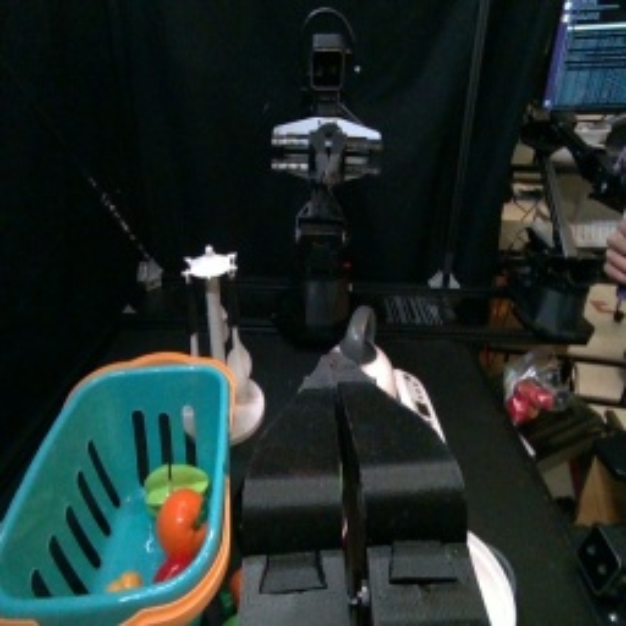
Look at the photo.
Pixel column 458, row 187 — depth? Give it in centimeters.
83.3 cm
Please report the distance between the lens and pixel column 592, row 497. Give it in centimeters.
107.0 cm
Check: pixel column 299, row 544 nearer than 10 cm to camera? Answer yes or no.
yes
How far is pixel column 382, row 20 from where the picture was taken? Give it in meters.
0.755 m
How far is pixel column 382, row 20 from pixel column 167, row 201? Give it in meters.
0.542 m
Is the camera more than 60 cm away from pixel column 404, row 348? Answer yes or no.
yes
